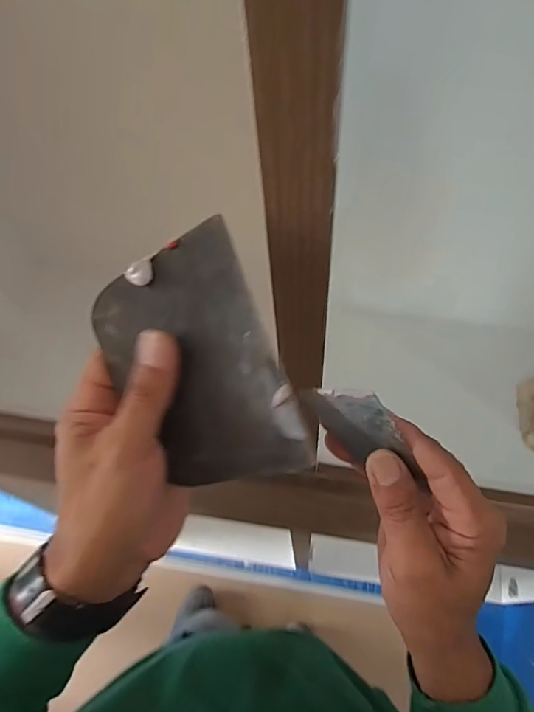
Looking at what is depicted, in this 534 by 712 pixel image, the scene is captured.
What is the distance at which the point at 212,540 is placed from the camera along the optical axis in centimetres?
146.4

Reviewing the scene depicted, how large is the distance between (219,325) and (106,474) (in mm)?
97

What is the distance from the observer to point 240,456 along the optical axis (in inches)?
10.18

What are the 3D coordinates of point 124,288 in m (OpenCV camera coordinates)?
(-0.082, -0.039, 0.280)

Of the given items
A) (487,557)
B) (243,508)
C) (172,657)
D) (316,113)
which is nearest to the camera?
(316,113)

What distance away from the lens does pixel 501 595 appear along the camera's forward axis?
1263mm

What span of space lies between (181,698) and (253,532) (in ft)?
3.902

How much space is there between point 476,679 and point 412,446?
15.2 centimetres

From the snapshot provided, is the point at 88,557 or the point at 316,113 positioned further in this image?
the point at 88,557

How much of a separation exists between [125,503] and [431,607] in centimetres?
17.2

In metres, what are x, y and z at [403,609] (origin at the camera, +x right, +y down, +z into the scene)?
(0.075, 0.140, 0.240)

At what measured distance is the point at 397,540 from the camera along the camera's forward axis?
240 mm

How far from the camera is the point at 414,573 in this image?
9.15 inches

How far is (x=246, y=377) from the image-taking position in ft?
0.850

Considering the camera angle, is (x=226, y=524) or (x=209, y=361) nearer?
(x=209, y=361)

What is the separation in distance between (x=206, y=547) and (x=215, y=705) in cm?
120.9

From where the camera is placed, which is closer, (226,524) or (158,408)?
(158,408)

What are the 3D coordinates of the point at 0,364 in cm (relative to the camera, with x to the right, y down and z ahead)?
(-46.8, 1.9, 87.0)

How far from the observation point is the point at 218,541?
146.2cm

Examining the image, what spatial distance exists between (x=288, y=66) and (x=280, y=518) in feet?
4.635

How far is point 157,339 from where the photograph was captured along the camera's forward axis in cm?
25.9

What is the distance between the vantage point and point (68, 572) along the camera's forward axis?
24.5 centimetres

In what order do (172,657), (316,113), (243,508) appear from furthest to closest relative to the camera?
1. (243,508)
2. (172,657)
3. (316,113)
